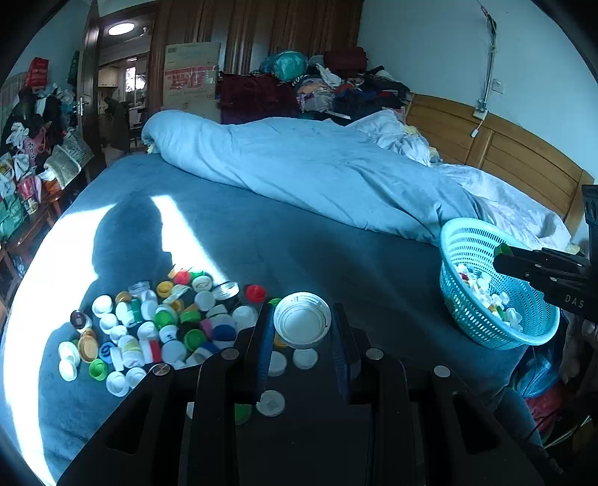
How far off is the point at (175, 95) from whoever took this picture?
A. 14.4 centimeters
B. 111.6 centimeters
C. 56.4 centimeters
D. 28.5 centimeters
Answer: B
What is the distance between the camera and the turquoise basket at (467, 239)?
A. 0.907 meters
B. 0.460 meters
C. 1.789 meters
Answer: B
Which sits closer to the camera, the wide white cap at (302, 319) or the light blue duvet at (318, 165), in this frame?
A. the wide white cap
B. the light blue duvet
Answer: A
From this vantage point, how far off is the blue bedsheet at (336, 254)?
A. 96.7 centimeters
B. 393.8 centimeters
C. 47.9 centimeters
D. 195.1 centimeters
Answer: C
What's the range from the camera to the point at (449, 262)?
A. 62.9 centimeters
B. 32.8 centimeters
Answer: B
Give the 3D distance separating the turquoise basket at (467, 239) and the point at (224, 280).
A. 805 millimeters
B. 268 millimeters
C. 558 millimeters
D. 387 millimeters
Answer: C
